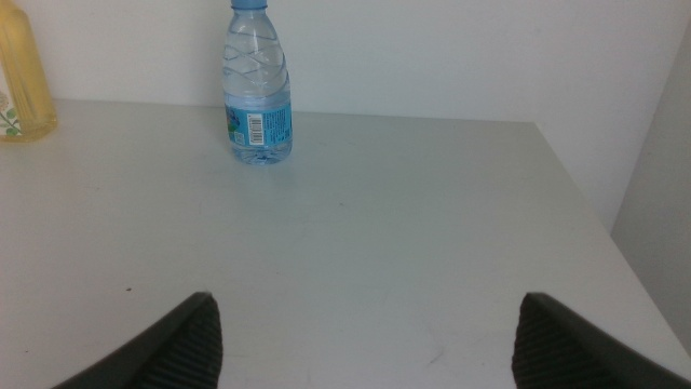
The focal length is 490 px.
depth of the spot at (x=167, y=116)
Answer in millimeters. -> roughly 631 millimeters
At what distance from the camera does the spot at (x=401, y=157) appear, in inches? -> roughly 21.7 inches
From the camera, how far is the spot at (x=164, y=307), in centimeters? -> roughly 33.4 centimeters
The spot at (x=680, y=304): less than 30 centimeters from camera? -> no
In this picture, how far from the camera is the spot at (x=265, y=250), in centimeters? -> roughly 39.3 centimeters
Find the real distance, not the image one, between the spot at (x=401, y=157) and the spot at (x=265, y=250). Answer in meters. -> roughly 0.222 meters
